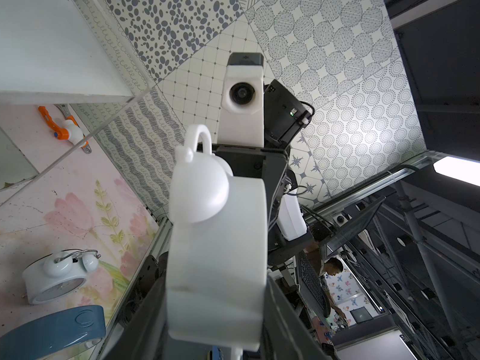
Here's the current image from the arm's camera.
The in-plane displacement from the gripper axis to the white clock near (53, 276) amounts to 24.0 centimetres left and 17.8 centimetres down.
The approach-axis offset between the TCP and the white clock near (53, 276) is 14.5 centimetres.
